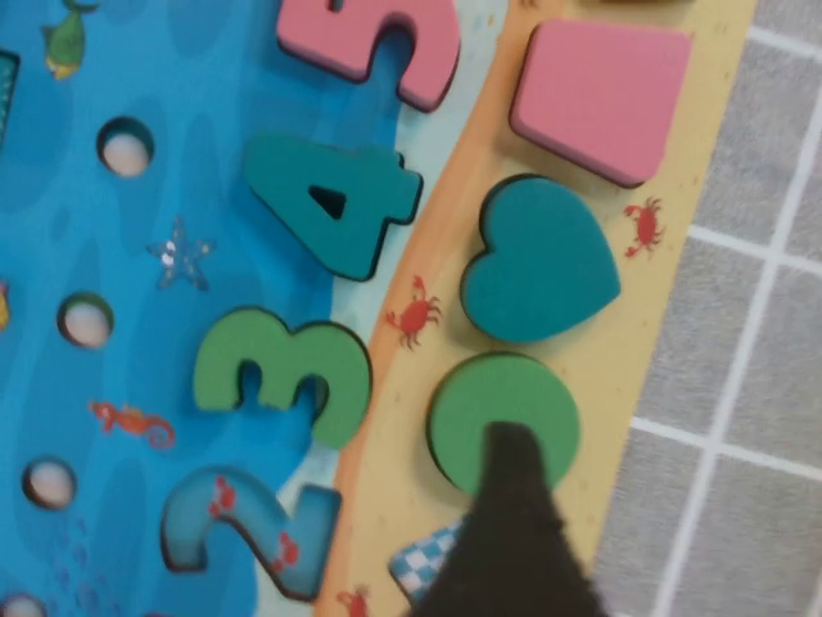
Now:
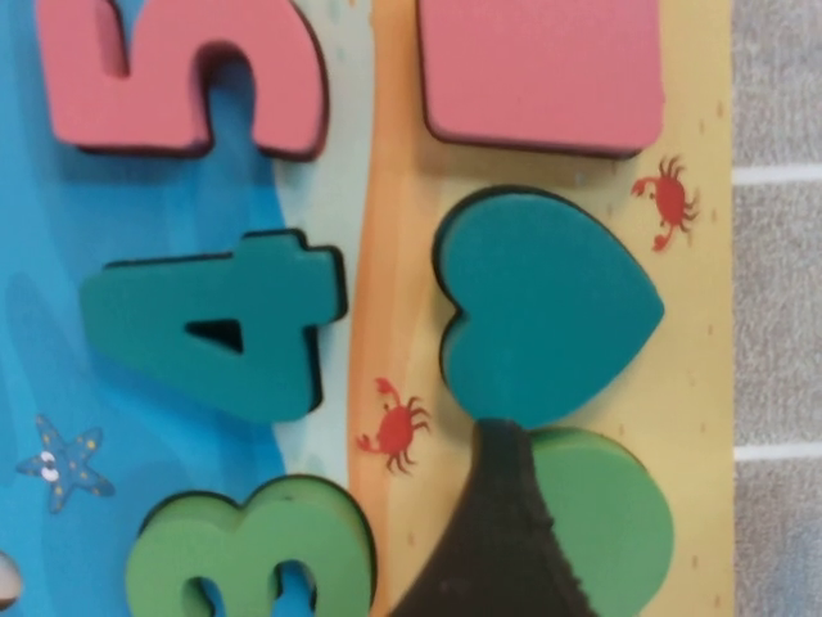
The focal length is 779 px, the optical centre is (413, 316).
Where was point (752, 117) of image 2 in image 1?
[714, 196]
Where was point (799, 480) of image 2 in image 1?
[672, 456]
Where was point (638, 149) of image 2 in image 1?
[637, 183]
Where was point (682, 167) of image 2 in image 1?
[660, 208]
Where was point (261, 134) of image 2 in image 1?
[406, 81]
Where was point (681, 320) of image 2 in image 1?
[627, 309]
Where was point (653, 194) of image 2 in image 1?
[636, 218]
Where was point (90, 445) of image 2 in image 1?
[204, 249]
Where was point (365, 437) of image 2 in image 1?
[392, 314]
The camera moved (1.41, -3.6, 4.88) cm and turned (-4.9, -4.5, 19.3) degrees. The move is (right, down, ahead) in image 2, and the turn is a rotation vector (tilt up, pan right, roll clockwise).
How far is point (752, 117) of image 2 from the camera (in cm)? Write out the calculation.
In image 1: (714, 196)
Lens distortion: small
Without the rotation = (714, 196) rotated by (4.9, 4.5, -19.3) degrees = (721, 14)
Parallax in y = 14 - 117 = -103 px
Pixels from centre = 14 - 316 = -302 px
Depth = (focal length * move down - pixels from centre * move ahead) / parallax = (779 * (-3.6) - (-302) * 4.88) / (-103) = (-2804.4 - (-1473.76)) / (-103) = -1330.64 / (-103) = 12.9 cm
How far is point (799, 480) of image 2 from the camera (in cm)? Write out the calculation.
In image 1: (672, 456)
Lens distortion: small
Without the rotation = (672, 456) rotated by (4.9, 4.5, -19.3) degrees = (761, 287)
Parallax in y = 287 - 480 = -193 px
Pixels from centre = 287 - 316 = -29 px
Depth = (focal length * move down - pixels from centre * move ahead) / parallax = (779 * (-3.6) - (-29) * 4.88) / (-193) = (-2804.4 - (-141.52)) / (-193) = -2662.88 / (-193) = 13.8 cm
